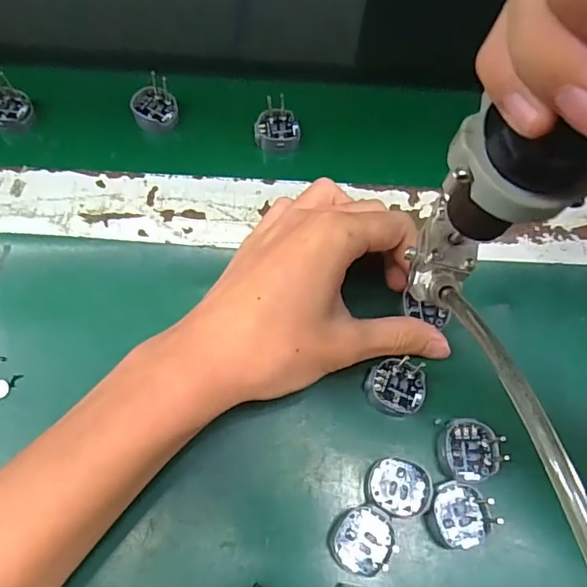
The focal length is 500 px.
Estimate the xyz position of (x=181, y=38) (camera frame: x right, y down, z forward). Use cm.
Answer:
(-23.2, -52.8, 104.4)

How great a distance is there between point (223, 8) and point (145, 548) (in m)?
1.090

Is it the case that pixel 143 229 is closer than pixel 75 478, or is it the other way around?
pixel 75 478

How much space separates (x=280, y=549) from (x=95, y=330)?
5.41 inches

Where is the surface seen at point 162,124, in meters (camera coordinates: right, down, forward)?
(-0.083, -0.107, 0.321)

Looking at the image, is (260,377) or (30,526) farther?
(260,377)

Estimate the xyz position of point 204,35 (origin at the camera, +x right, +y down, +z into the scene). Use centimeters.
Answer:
(-18.6, -54.2, 106.1)

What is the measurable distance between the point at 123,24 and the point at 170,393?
99.7 centimetres

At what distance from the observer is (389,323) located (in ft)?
0.807

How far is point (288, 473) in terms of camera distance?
0.237 meters

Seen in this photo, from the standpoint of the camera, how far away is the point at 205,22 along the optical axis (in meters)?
1.050

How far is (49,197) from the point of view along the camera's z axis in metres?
0.289

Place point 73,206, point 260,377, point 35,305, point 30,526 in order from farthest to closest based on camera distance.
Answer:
point 73,206 > point 35,305 > point 260,377 > point 30,526

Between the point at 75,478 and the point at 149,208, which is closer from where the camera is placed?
the point at 75,478

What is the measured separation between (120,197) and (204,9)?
91.6cm

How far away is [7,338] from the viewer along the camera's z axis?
0.836 feet

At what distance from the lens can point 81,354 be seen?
25.3cm

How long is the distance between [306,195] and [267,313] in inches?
3.42

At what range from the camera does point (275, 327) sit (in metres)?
0.210

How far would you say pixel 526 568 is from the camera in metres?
0.225

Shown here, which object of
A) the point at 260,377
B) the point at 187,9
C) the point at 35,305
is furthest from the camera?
the point at 187,9

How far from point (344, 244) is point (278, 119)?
141 mm

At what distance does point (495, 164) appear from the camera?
0.454 ft
